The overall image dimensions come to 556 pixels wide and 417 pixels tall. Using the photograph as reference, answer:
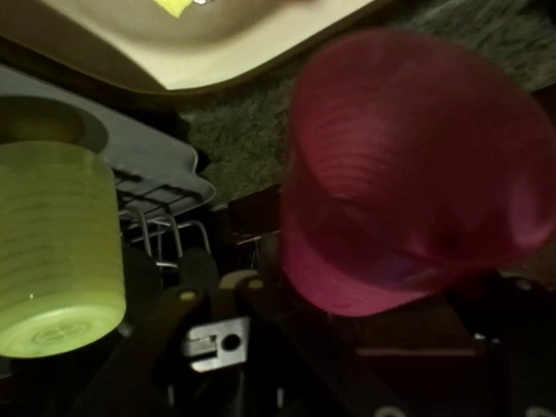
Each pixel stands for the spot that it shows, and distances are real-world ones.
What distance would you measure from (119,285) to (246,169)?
21.1cm

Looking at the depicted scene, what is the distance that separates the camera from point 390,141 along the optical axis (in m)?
0.155

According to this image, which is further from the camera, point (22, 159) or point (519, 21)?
point (519, 21)

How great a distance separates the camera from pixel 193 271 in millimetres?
315

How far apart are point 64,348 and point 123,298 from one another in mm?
38

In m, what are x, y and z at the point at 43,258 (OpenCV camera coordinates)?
(-0.100, 0.021, 0.182)

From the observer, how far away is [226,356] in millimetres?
119

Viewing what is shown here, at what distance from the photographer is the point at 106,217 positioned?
0.716ft

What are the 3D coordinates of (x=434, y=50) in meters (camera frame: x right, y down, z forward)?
(0.046, -0.046, 0.124)

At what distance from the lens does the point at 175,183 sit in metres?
0.346

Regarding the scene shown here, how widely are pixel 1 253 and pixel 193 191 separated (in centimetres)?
19.4

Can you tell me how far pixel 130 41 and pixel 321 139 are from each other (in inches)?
8.05

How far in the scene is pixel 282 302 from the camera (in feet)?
0.365

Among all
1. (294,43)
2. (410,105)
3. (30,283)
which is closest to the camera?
(410,105)

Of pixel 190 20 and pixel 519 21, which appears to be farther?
pixel 190 20

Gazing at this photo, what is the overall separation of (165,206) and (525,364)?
0.336 m

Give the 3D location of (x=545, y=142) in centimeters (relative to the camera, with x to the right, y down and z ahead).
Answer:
(7.3, -1.8, 11.6)

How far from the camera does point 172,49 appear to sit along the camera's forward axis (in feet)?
0.983

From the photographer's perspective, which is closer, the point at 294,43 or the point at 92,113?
the point at 92,113

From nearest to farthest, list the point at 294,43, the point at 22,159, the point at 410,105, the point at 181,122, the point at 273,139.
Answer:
the point at 410,105
the point at 22,159
the point at 294,43
the point at 181,122
the point at 273,139

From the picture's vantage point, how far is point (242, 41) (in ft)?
0.960

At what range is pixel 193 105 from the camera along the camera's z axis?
0.303 meters

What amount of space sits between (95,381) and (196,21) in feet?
0.873
